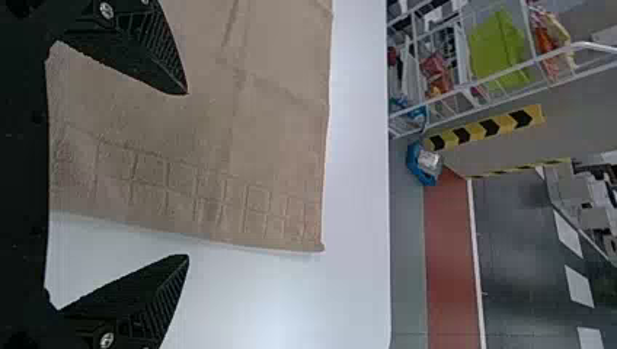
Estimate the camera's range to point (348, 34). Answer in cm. 58.3 centimeters
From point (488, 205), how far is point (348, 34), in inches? 129.7 inches
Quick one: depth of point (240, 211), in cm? 35.3 centimeters
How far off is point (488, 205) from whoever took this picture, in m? 3.296 meters
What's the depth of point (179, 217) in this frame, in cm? 30.5 centimeters
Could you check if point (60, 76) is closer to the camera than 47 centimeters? yes
